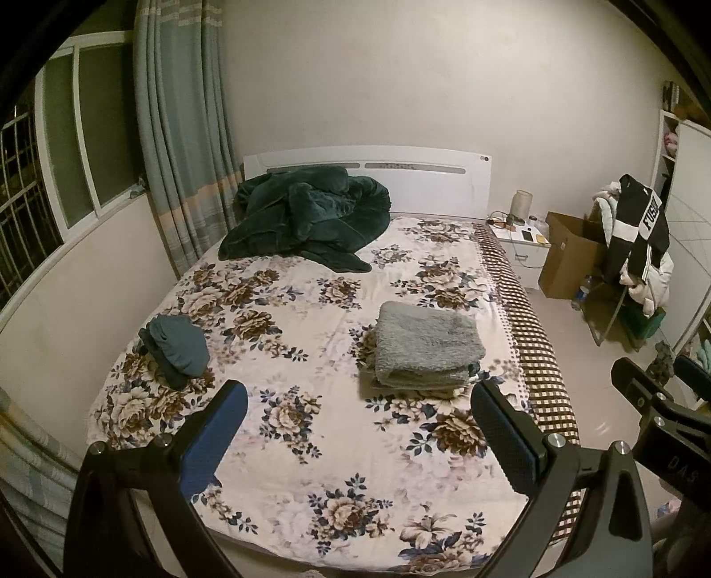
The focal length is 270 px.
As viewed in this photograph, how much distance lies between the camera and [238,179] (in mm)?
1791

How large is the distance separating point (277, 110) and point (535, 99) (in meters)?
1.809

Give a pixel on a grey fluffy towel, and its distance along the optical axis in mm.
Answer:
(424, 345), 655 mm

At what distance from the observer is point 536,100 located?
116.8 cm

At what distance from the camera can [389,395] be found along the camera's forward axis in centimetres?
70.0

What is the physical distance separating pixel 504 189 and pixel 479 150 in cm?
34.1

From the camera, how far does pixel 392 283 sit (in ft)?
3.659

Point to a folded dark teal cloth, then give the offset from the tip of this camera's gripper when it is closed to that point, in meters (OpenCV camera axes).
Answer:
[178, 349], offset (-0.541, 0.121, 0.567)

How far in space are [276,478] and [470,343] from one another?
0.594 m

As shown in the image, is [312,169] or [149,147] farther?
[312,169]

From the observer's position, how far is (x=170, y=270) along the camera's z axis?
145.0 cm

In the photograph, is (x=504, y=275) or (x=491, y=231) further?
(x=491, y=231)

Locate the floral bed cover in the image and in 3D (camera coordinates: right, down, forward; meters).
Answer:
(311, 445), at (-0.106, 0.360, 0.595)

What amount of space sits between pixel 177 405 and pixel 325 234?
94.1cm

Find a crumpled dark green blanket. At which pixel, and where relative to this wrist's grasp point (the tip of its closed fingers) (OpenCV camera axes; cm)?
[307, 218], offset (-21.8, -40.7, 107.5)

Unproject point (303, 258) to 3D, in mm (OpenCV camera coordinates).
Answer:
(-241, -190, 1251)

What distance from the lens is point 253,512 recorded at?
459 millimetres

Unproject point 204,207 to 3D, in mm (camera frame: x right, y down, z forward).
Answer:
(-1004, -614, 1546)

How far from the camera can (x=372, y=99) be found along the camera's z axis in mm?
1393

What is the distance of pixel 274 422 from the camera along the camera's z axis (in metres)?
0.639

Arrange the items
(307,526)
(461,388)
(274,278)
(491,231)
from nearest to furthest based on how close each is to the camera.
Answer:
(307,526) < (461,388) < (274,278) < (491,231)
